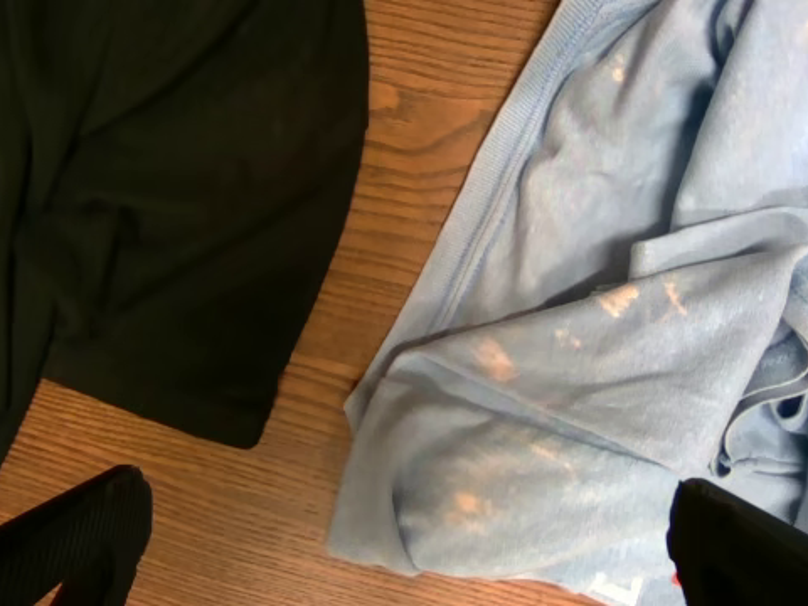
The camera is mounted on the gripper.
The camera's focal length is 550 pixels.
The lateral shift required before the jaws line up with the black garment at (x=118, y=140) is 12.6 centimetres left.
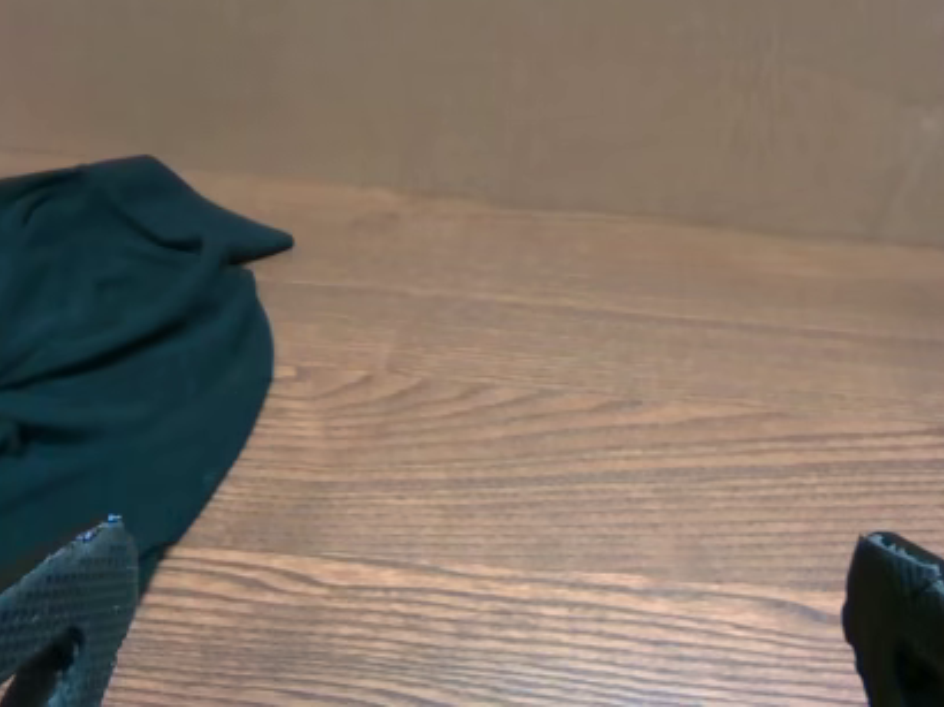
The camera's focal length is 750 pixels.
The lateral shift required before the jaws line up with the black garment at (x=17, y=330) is 24.1 centimetres left.
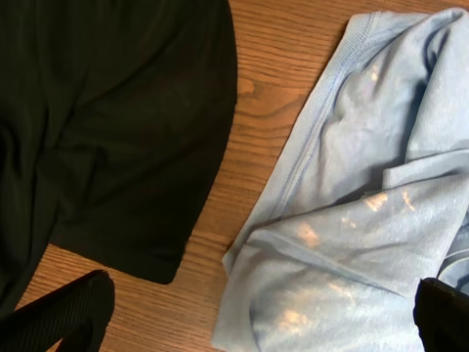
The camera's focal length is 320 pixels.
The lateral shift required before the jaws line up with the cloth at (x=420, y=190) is 9.9 centimetres right.
